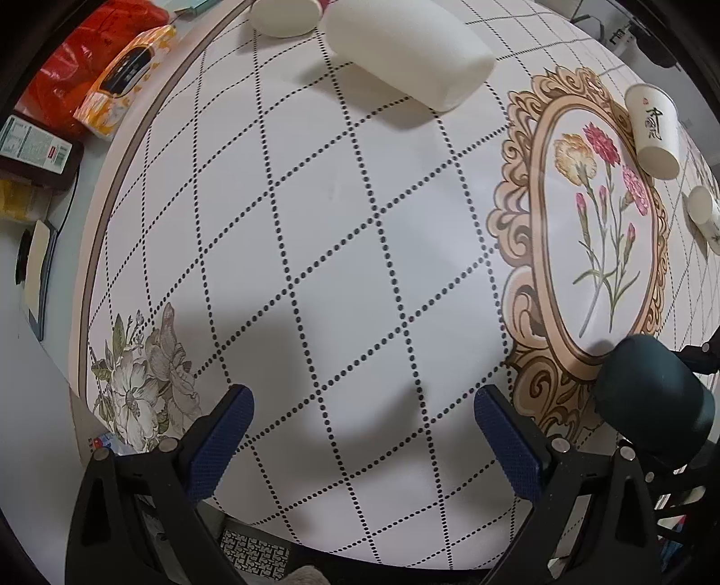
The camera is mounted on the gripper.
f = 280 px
What's the depth of point (222, 332) in this frame?
Answer: 15.8 cm
Which of point (496, 435) or point (334, 474) is the shorter distance from the camera?
Answer: point (496, 435)
From where this photo was taken, how far away is point (338, 427)?
Answer: 15.5 cm
Please tell me the depth of point (337, 517) as seen from the camera.
Answer: 15.6 cm
Checking: how far is point (204, 342) from my camera right now?
Answer: 15.8 cm
How far is point (406, 339) from me, looking through this camera?
Answer: 15.3 cm
